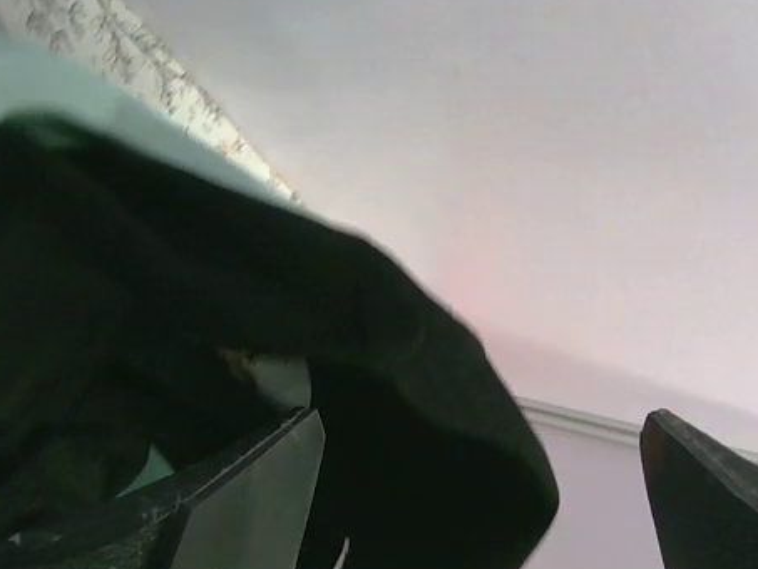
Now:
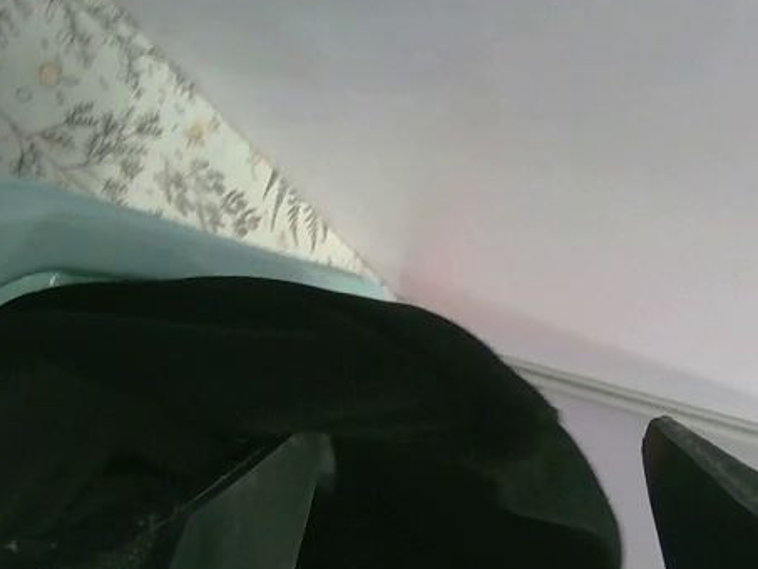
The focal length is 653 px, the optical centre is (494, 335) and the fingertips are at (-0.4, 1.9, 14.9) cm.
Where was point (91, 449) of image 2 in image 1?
[98, 340]
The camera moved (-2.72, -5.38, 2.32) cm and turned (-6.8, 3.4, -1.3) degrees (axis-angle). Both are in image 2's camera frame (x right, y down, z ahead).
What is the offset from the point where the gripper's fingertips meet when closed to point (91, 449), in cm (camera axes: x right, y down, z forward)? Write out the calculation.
In image 1: (98, 340)
Lens distortion: small
Corrected for the turn = (98, 340) rotated by (6.8, -3.4, 1.3) degrees = (41, 251)
Parallax in y = 251 - 449 = -198 px
Pixels from centre = 251 - 335 = -84 px
Depth = (focal length * move down - pixels from centre * move ahead) / parallax = (653 * (-5.38) - (-84) * 2.32) / (-198) = (-3513.14 - (-194.88)) / (-198) = -3318.26 / (-198) = 16.8 cm
Right of the camera = (x - centre x) * depth / focal length = (91 - 494) * 16.8 / 653 = -10.4 cm
Down from the camera = (y - centre y) * depth / focal length = (449 - 335) * 16.8 / 653 = 2.9 cm
Offset = (right, down, depth) - fingertips = (-10.4, 2.9, 16.8) - (-0.4, 1.9, 14.9) = (-10.0, 1.0, 1.9) cm
If I closed now, would that point be between the fingertips? no
